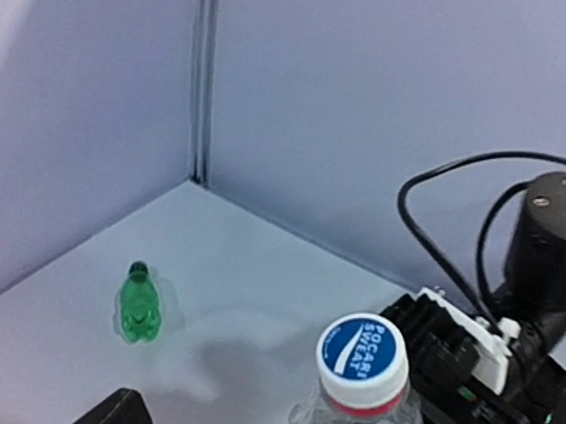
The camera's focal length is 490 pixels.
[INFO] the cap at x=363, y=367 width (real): 3 cm
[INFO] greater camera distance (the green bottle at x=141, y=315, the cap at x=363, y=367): the green bottle
